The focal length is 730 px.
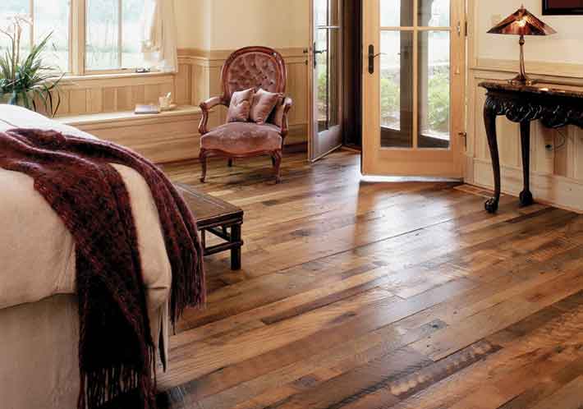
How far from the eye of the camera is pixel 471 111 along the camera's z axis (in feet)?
17.3

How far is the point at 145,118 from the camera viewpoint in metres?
6.10

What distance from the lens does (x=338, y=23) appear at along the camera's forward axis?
6.52 meters

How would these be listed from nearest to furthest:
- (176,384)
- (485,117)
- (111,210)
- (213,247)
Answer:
(111,210) < (176,384) < (213,247) < (485,117)

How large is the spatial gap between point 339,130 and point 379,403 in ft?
15.4

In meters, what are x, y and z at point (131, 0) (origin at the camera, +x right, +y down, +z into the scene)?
(-1.39, -1.78, 6.33)

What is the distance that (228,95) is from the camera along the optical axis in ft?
19.3

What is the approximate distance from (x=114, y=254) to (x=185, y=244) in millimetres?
249

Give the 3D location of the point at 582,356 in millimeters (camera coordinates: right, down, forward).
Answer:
(1069, 560, 2666)

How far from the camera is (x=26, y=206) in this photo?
1.97 m

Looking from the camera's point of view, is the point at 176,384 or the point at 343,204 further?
the point at 343,204

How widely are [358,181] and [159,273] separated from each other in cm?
352

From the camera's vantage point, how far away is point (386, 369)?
2568 mm

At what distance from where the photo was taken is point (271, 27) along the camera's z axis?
6645mm

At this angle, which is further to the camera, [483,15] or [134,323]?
[483,15]

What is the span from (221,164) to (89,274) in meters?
4.13

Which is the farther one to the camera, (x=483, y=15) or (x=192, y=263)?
(x=483, y=15)

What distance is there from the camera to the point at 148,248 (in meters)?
2.10

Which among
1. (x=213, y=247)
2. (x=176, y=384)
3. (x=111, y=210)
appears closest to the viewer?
(x=111, y=210)

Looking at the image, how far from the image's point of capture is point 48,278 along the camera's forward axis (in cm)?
199

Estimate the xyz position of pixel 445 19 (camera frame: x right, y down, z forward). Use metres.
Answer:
(1.11, -1.34, 5.25)

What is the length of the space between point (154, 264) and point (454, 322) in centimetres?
141

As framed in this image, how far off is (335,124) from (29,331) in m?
4.94
